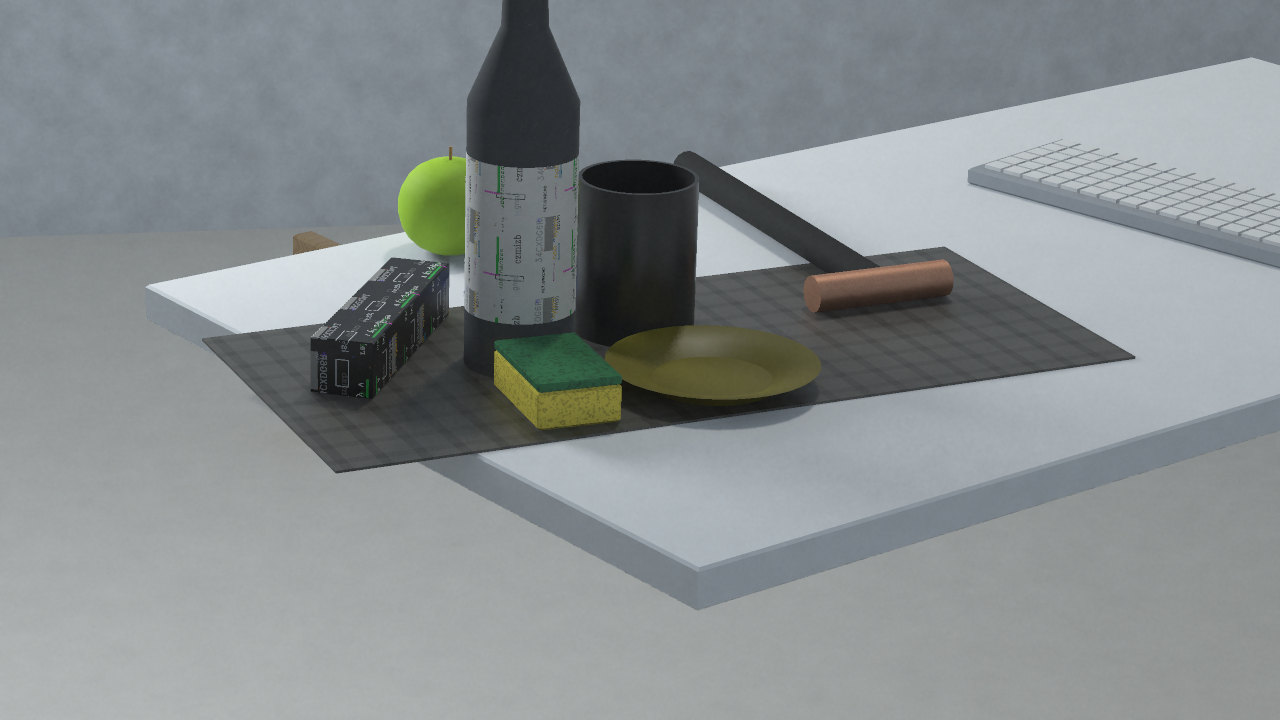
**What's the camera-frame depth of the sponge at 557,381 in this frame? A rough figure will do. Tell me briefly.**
7 feet from the camera.

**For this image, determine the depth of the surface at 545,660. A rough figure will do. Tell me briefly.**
Depth: 12 feet.

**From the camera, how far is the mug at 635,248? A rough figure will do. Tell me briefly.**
Its depth is about 8 feet.

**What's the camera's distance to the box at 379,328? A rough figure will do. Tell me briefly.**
The camera is 7 feet from the box at 379,328.

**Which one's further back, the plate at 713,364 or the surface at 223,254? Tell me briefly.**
I'd go with the surface at 223,254.

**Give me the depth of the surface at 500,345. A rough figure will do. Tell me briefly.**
About 7 feet from the camera.

